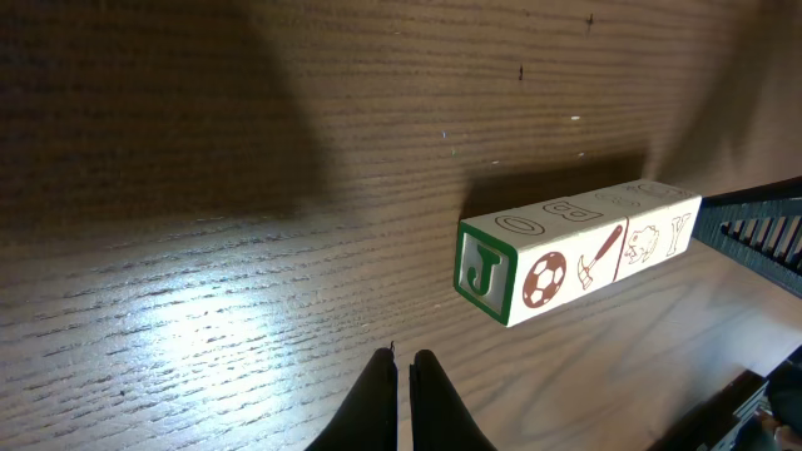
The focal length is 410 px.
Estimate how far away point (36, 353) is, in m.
0.091
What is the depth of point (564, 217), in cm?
15.1
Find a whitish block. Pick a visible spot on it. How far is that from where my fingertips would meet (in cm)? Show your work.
Where the fingertips would meet: pixel (399, 370), depth: about 9.5 cm
Whitish block: pixel (544, 251), depth: about 13.2 cm
Forward = object depth - fingertip depth = 13.2 - 9.5 = 3.7 cm
Right of the fingertips: about 4.7 cm
Down from the fingertips: about -2.6 cm
Distance = sqrt(forward^2 + right^2 + down^2) = sqrt(3.7^2 + 4.7^2 + (-2.6)^2) = 6.5 cm
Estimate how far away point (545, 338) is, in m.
0.210
